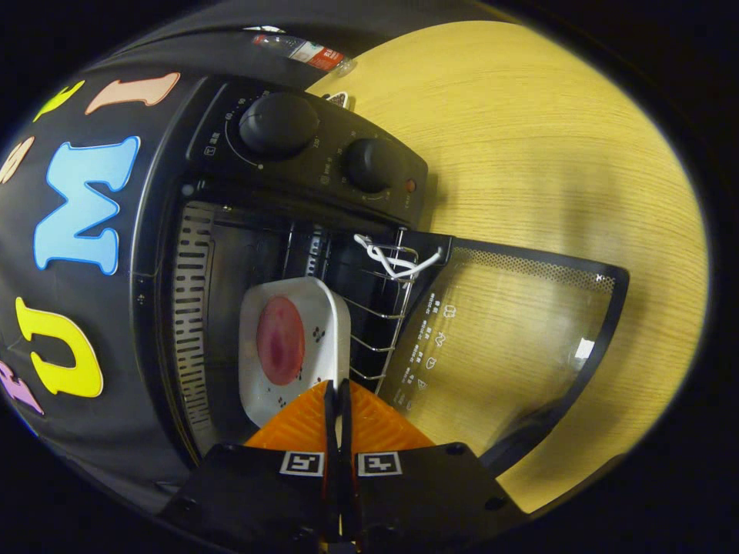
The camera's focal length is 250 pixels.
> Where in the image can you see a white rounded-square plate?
x=295, y=346
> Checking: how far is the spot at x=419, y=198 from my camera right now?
approximately 178 mm
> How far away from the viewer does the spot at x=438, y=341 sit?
approximately 183 mm
